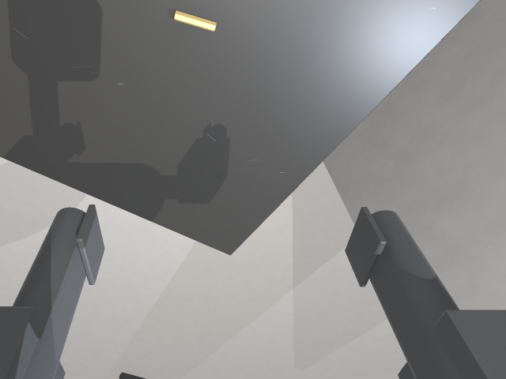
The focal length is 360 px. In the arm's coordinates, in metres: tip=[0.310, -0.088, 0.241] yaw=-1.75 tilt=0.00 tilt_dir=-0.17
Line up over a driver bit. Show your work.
Driver bit: pixel (194, 20)
Going straight down, the gripper lands at: (212, 53)
Error right in the image ≈ -0.014 m
Error up in the image ≈ 0.025 m
Image right, in the arm's axes = (cos(yaw), sin(yaw)) = (cos(-1.75), sin(-1.75)) = (-0.178, -0.984)
Image up, in the arm's axes = (-sin(yaw), cos(yaw)) = (0.984, -0.178)
Move = error right × image right + error up × image up = -0.014 × (-0.178, -0.984) + 0.025 × (0.984, -0.178) = (0.027, 0.009) m
New position = tip + move = (0.310, -0.088) + (0.027, 0.009) = (0.337, -0.079) m
Length of the move = √(0.027² + 0.009²) = 0.028 m
Lined up to begin with (within 0.02 m)? 0.028 ≥ 0.02, so no
